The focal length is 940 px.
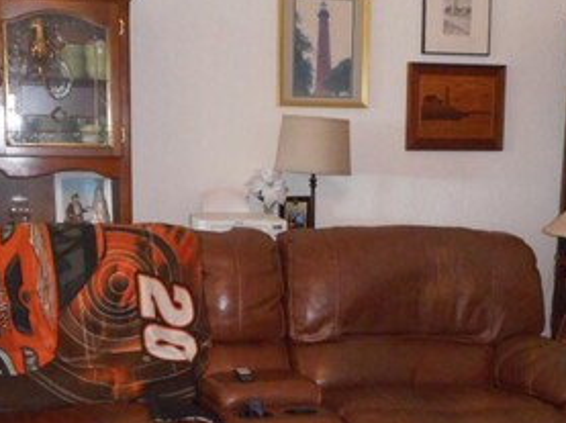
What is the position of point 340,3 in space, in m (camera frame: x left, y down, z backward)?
(-0.26, -0.94, -4.33)

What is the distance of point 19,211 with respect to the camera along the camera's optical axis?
4.05 m

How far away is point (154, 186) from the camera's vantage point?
13.7 feet

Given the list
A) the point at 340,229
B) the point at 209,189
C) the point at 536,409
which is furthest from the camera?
the point at 209,189

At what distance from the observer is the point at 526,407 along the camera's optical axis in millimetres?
2729

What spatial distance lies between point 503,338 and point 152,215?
5.67 feet

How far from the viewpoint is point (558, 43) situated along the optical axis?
15.0 ft

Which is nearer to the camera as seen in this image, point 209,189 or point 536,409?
point 536,409

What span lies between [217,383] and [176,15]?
2.00 m

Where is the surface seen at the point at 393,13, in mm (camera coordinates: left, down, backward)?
(-514, -911, -4402)

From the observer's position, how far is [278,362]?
2955 mm

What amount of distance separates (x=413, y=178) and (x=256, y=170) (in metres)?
0.77

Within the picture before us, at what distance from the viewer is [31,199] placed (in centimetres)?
407

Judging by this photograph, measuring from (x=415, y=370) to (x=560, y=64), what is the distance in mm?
2180

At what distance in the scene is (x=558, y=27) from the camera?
15.0ft

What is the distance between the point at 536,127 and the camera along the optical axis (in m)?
4.59

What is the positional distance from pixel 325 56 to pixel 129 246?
1738 mm

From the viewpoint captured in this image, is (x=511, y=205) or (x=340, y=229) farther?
(x=511, y=205)

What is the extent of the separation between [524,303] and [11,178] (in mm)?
2164

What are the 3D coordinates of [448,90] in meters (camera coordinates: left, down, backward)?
(-0.78, -0.57, -4.45)

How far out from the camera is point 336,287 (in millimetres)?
3078

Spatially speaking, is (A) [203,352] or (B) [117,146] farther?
(B) [117,146]

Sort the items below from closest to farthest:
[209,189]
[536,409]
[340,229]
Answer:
1. [536,409]
2. [340,229]
3. [209,189]
